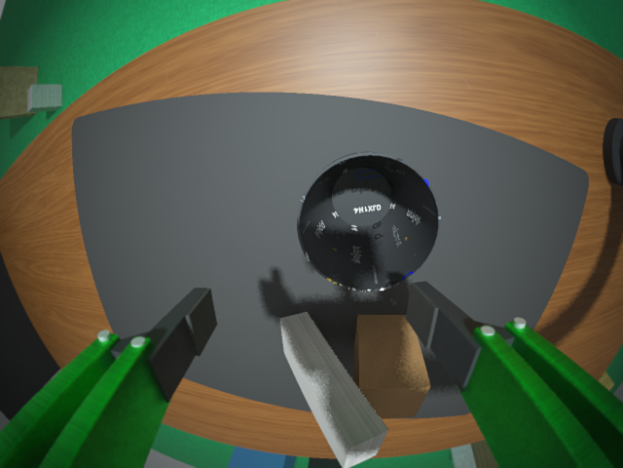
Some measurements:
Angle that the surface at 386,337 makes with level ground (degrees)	90 degrees
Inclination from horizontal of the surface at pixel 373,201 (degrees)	0 degrees
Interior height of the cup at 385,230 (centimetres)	8.3 cm
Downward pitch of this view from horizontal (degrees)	68 degrees
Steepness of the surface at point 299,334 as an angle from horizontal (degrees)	90 degrees
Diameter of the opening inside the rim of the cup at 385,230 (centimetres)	8.2 cm
